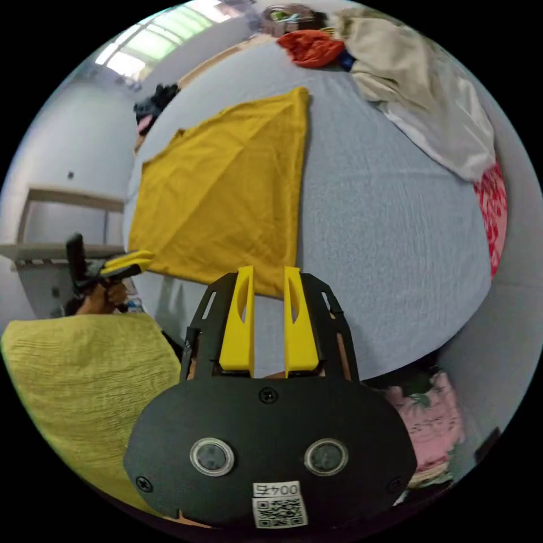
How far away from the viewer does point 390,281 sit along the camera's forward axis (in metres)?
0.209

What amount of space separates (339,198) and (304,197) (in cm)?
6.0

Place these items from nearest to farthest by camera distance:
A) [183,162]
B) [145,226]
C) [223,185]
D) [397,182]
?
1. [397,182]
2. [223,185]
3. [183,162]
4. [145,226]

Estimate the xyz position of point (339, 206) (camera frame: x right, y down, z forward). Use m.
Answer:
(0.112, -0.115, 0.234)

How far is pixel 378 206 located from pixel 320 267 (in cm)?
14.3

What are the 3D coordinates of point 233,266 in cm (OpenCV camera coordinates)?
(-7.7, -1.8, 30.3)

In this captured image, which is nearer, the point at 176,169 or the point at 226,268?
the point at 226,268

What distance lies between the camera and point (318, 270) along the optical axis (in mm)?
254

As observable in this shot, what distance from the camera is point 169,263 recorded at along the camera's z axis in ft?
1.261

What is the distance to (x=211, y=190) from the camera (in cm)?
31.3

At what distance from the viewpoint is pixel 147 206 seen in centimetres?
45.5

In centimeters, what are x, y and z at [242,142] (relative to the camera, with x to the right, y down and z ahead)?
(-6.6, -29.4, 27.4)

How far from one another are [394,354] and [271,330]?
234 millimetres

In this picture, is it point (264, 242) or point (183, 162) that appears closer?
point (264, 242)

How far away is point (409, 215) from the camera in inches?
7.45

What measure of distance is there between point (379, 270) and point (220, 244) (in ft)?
0.975

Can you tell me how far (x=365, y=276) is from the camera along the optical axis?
22.5cm

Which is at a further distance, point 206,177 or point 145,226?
point 145,226

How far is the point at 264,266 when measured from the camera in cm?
27.9

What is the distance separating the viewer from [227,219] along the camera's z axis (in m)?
0.299

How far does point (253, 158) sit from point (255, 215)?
0.421 ft

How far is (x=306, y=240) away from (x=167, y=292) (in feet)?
1.417

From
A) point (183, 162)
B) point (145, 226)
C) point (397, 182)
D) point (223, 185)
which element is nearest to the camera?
point (397, 182)
